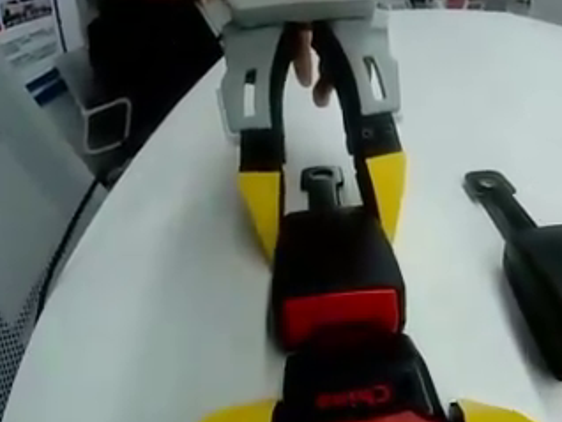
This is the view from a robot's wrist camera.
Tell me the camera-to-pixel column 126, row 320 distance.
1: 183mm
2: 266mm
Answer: 1
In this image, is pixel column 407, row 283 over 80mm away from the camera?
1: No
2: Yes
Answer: 2
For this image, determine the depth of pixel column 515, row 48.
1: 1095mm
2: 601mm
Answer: 2
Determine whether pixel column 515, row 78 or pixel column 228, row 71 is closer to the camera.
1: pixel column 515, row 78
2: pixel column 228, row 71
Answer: 2
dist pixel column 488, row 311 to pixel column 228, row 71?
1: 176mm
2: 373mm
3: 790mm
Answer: 1
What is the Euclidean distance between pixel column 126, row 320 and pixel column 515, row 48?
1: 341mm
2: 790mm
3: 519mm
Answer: 2
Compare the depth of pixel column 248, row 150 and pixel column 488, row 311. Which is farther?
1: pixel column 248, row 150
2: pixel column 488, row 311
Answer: 1
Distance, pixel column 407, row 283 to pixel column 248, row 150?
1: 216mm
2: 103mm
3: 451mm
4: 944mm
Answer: 2
